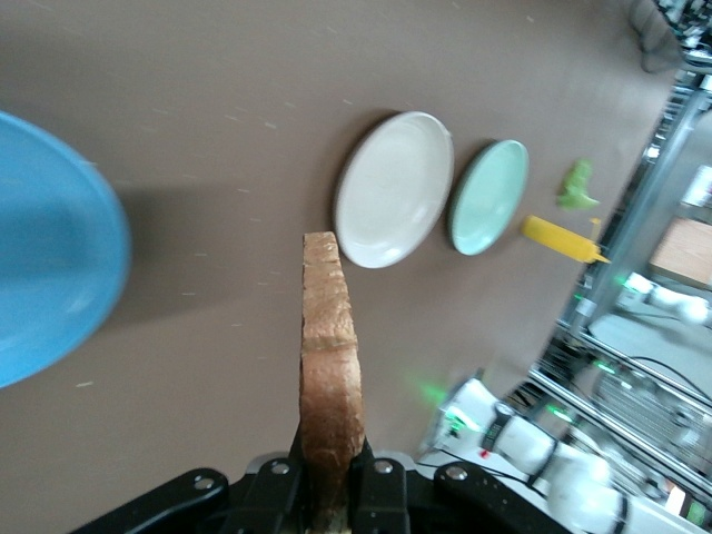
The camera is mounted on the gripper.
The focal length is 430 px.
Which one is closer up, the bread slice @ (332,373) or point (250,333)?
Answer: bread slice @ (332,373)
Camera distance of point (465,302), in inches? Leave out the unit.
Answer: 35.7
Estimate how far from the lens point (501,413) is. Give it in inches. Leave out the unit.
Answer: 43.4
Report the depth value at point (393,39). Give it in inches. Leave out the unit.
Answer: 17.5
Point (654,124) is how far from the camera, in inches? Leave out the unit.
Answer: 52.4
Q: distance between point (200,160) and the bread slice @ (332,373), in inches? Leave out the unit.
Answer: 11.7
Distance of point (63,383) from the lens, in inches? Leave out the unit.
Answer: 14.4
